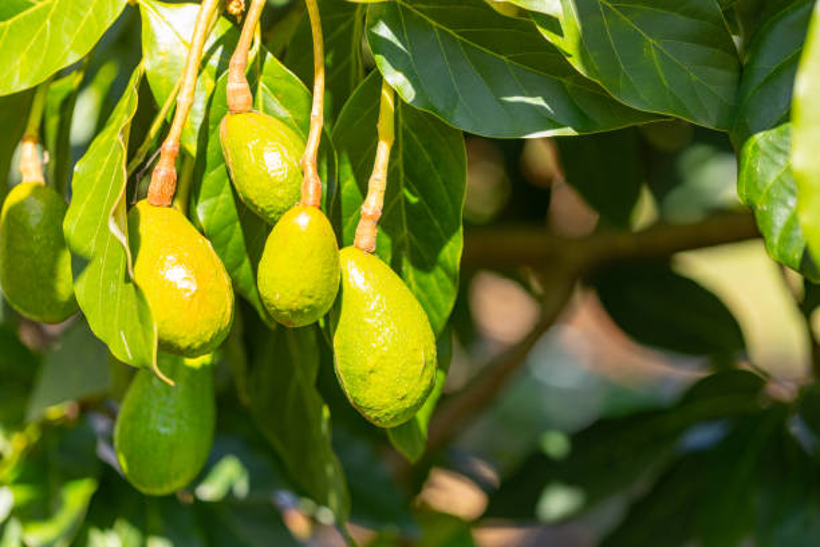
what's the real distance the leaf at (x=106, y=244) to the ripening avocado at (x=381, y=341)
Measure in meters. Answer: 0.164 metres
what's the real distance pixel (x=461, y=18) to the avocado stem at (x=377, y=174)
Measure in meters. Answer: 0.119 metres
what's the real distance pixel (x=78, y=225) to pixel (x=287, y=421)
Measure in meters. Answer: 0.344 metres
